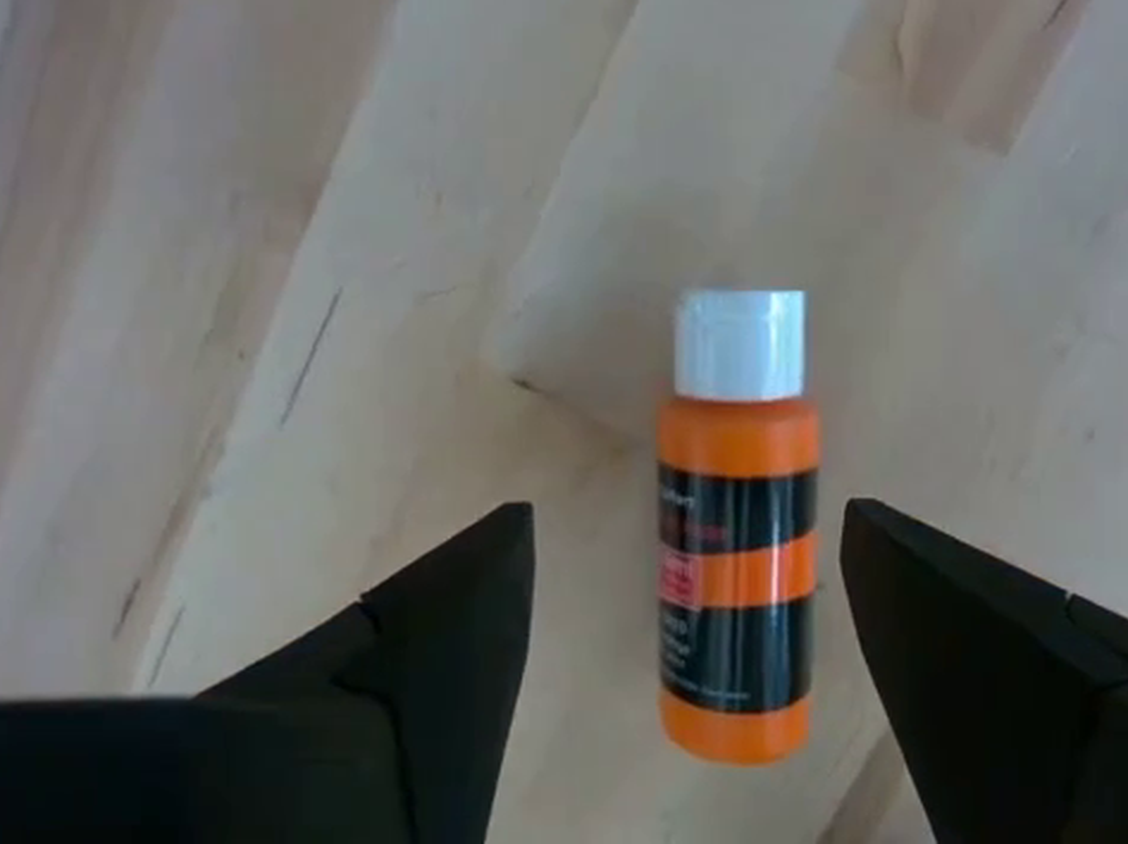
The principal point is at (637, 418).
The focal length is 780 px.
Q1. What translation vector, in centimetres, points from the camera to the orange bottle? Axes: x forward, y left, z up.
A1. 15.0, -2.1, -0.9

